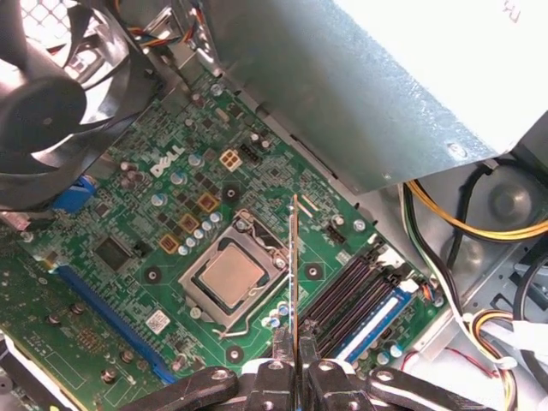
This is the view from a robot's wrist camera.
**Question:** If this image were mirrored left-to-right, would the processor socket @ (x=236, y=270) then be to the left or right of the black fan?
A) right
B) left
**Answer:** B

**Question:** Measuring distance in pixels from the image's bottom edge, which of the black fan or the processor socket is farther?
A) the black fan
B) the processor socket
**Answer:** A

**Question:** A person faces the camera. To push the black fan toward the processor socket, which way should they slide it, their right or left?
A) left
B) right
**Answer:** A

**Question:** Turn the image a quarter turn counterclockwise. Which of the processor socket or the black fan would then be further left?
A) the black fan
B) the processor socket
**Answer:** A

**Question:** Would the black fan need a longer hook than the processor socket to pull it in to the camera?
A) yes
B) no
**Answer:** B

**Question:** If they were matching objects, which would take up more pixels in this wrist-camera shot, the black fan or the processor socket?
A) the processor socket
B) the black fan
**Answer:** B

